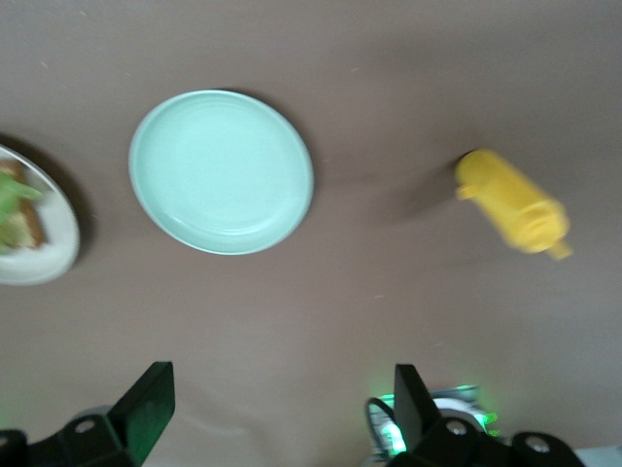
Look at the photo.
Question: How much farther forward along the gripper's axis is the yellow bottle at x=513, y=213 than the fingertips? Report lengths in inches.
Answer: 7 inches

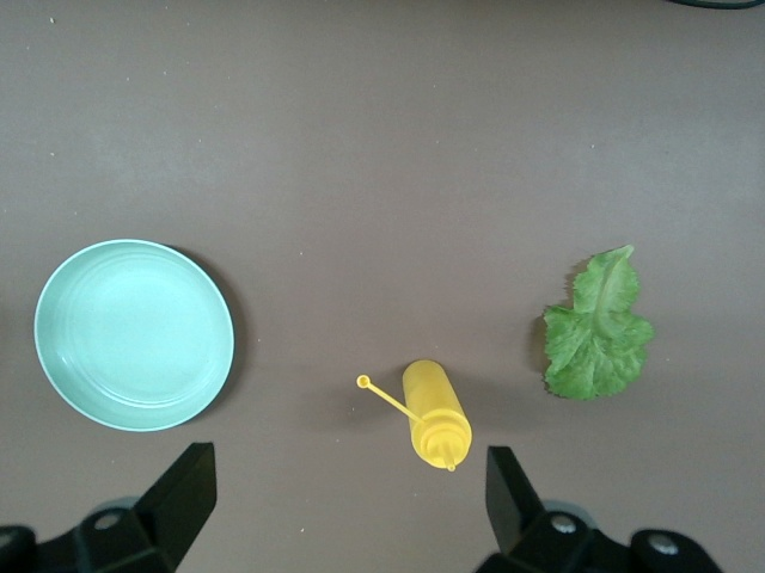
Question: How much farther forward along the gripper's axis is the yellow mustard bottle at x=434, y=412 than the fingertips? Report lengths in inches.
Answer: 8 inches

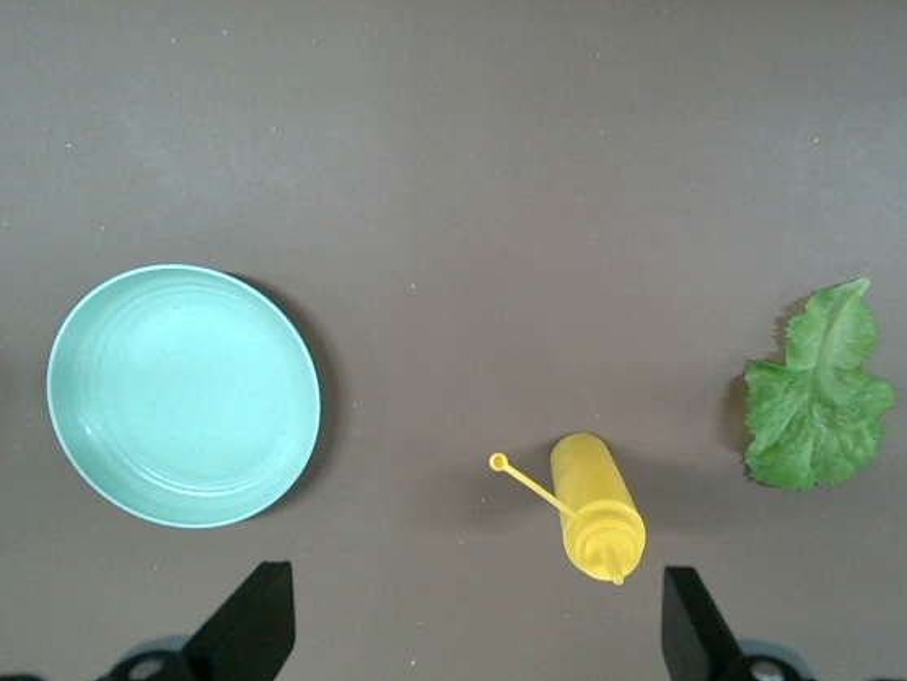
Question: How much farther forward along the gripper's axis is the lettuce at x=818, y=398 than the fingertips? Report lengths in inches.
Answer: 12 inches

